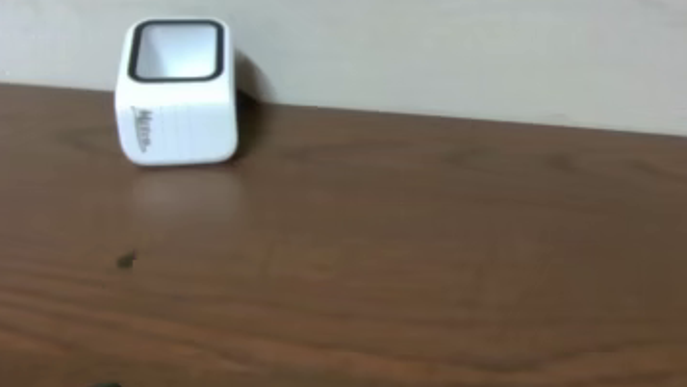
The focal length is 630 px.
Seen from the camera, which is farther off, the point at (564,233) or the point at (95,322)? point at (564,233)
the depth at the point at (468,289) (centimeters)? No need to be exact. 38
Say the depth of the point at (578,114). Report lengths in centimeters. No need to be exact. 57
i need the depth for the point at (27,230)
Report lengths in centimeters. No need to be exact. 44
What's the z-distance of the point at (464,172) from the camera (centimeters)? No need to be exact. 50
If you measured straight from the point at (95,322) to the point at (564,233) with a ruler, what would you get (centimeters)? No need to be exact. 30
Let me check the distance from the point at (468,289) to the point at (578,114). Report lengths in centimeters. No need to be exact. 28
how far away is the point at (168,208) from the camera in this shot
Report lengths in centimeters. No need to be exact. 46
